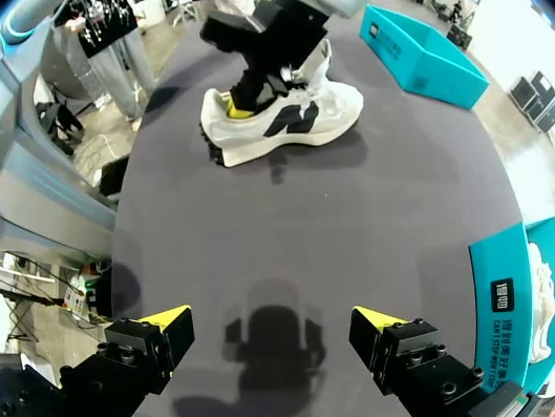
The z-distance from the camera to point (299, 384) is 228 mm.
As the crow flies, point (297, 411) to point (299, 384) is 47 mm.
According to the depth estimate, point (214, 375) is 232 mm from the camera.
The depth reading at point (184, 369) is 233 mm.
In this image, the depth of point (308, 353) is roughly 247 mm.
